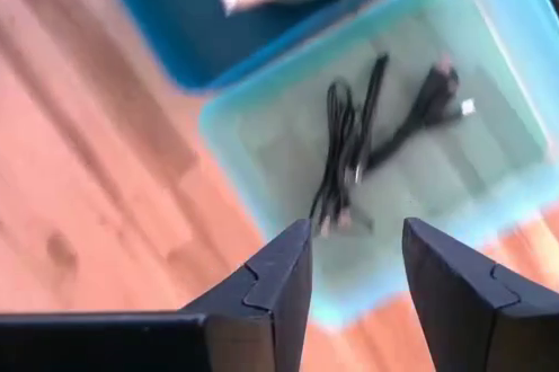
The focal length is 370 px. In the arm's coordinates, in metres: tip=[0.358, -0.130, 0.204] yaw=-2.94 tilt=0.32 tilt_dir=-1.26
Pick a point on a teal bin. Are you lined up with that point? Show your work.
Teal bin: at (547, 135)
Spot straight below the gripper: (348, 182)
Offset right in the image ~ 0.173 m
Offset up in the image ~ 0.040 m
Image right, in the arm's axes = (cos(yaw), sin(yaw)) = (cos(-2.94), sin(-2.94)) = (-0.980, -0.200)
Image up, in the arm's axes = (-sin(yaw), cos(yaw)) = (0.200, -0.980)
Move = offset right * image right + offset up * image up = 0.173 * (-0.980, -0.200) + 0.040 * (0.200, -0.980) = (-0.162, -0.074) m
New position = tip + move = (0.358, -0.130) + (-0.162, -0.074) = (0.196, -0.204) m
Length of the move = sqrt((-0.162)**2 + (-0.074)**2) = 0.178 m
Lined up (within 0.02 m)? 0.178 >= 0.02, so no
